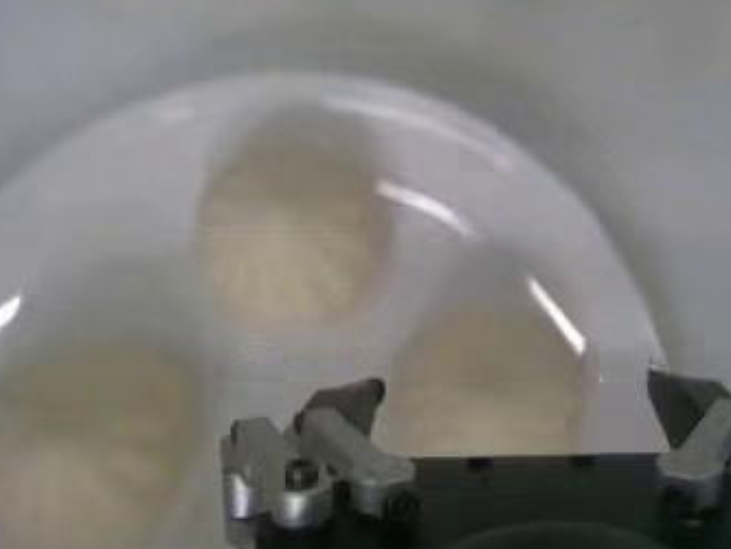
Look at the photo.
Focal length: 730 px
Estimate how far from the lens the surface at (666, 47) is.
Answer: 0.349 m
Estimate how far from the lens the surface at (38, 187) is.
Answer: 0.323 m
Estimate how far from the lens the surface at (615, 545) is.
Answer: 0.134 m
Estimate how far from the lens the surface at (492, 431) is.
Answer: 0.312 m
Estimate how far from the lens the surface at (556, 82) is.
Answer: 0.348 m
